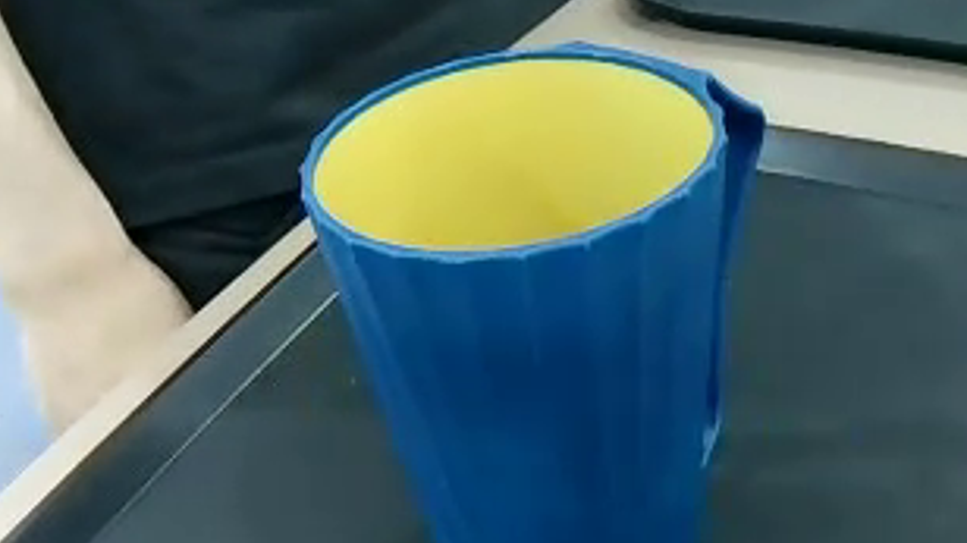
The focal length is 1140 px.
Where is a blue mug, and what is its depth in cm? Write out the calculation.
Position in the image: (579, 422)
Edges: (348, 318), (721, 372)
Apparent size = √((721 − 348)² + (372 − 318)²) = 377 px
True size ≈ 7.5 cm
Depth = focal length × true size / apparent size = 1140 × 7.5 / 377 = 22.7 cm
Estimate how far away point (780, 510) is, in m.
0.281
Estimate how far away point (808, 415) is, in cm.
30.7
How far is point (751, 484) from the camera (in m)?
0.290
